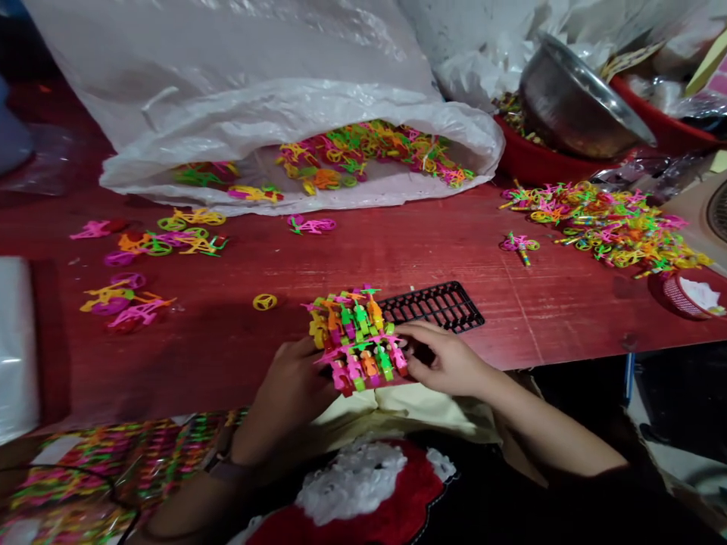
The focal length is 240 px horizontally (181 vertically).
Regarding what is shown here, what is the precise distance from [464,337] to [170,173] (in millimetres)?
624

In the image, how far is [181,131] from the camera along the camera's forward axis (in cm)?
35.2

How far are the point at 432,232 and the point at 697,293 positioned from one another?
578 millimetres

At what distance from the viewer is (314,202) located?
18.82 inches

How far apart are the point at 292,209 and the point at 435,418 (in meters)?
0.519

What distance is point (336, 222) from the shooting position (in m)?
0.465

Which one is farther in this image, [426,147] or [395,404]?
[426,147]

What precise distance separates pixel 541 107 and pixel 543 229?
284 mm

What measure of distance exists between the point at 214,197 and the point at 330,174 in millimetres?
204

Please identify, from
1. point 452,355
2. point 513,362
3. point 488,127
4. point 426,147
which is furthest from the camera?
point 426,147

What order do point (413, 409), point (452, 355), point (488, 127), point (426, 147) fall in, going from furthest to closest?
point (426, 147) > point (488, 127) > point (413, 409) > point (452, 355)

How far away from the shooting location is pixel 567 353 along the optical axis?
1.013ft

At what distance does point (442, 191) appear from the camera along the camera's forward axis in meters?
0.501

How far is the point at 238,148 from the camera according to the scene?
1.218 feet

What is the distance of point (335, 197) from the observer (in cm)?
50.1

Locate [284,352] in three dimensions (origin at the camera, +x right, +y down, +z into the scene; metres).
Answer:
(-0.089, 0.127, 0.322)

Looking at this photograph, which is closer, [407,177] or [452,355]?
[452,355]

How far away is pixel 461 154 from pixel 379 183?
0.262m

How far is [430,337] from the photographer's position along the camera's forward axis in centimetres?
26.5

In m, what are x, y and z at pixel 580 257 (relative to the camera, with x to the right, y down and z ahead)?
(0.453, -0.043, 0.400)

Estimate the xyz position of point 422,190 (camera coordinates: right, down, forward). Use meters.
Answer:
(0.132, -0.238, 0.506)

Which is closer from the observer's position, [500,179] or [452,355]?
[452,355]

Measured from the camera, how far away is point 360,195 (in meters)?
0.505
